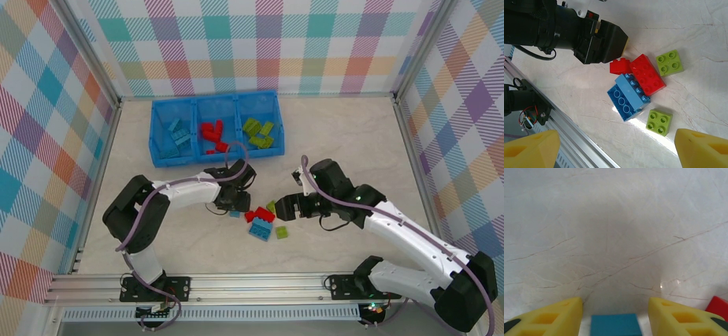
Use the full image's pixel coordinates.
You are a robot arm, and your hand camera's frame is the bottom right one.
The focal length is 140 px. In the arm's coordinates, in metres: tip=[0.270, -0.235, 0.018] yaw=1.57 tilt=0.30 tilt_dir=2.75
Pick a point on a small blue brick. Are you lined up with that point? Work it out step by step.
Small blue brick: pixel (616, 325)
Spot straight below the gripper: (614, 302)
Error right in the picture: about -0.001 m
Error up in the picture: about -0.008 m
Picture right, in the arm's axes = (cos(yaw), sin(yaw)) = (cos(1.57), sin(1.57)) = (0.001, 1.000)
Picture up, in the arm's axes = (-sin(yaw), cos(yaw)) = (-1.000, 0.001)
Move = error right * picture right + error up * picture up = -0.001 * (0.001, 1.000) + (-0.008) * (-1.000, 0.001) = (0.008, -0.001) m
Goal = tip + move = (0.270, -0.235) + (0.008, -0.001) = (0.278, -0.236) m
Distance to move = sqrt(0.008^2 + (-0.001)^2) = 0.008 m
Lined up (within 0.02 m)? 0.008 < 0.02, so yes
